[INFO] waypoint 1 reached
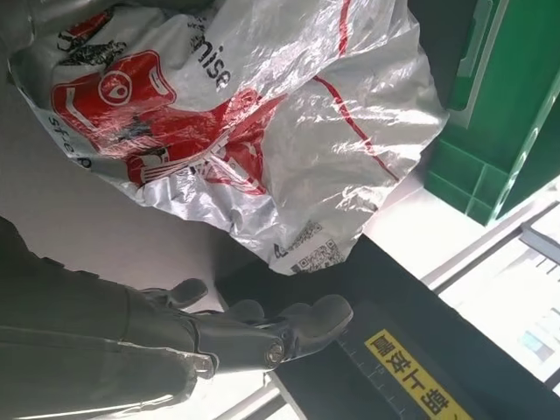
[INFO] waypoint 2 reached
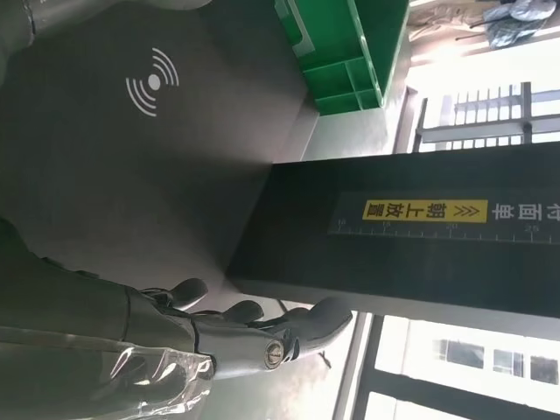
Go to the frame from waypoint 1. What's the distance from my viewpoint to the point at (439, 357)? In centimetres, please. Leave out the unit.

28

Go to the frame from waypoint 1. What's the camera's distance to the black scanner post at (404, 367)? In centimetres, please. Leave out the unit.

28

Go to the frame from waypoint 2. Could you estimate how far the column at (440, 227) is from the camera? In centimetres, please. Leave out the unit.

30

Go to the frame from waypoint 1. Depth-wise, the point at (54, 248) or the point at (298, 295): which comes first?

point at (54, 248)

